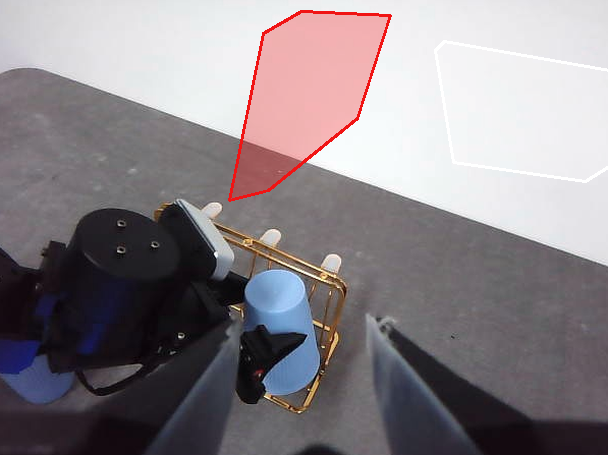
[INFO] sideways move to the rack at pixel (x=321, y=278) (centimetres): 1 right
